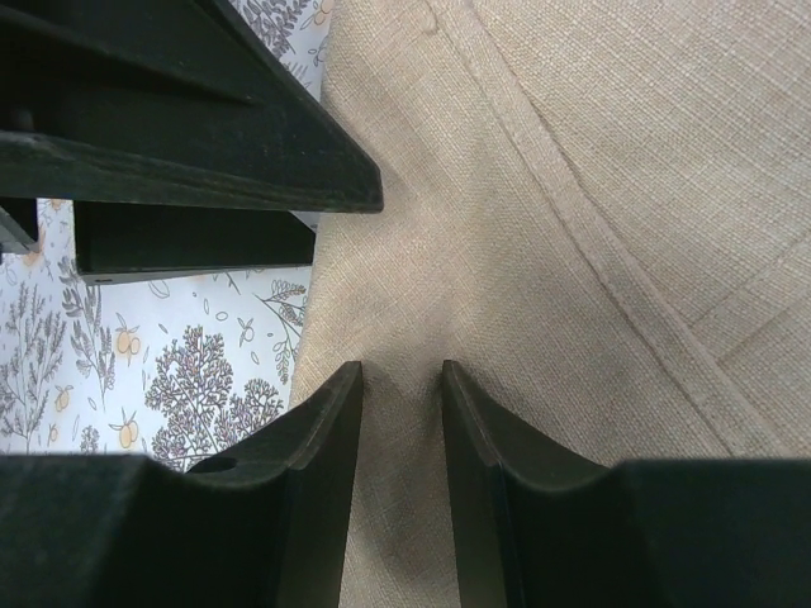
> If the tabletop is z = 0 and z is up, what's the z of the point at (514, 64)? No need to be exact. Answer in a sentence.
Its height is 20 millimetres.
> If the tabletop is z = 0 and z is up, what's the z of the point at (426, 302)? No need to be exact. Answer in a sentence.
Its height is 16 millimetres.
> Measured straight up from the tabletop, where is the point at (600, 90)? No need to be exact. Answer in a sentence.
Its height is 16 millimetres.
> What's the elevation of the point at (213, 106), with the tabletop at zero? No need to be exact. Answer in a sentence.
Its height is 80 millimetres.
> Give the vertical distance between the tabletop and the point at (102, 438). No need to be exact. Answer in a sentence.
Its height is 0 millimetres.
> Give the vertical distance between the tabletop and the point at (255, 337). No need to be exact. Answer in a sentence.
It's 0 millimetres up.
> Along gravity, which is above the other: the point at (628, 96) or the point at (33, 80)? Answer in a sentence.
It's the point at (33, 80).
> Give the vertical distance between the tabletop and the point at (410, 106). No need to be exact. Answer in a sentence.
Its height is 25 millimetres.
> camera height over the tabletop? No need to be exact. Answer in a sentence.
The camera is at 141 millimetres.
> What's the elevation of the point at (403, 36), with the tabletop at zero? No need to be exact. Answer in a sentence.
It's 31 millimetres up.
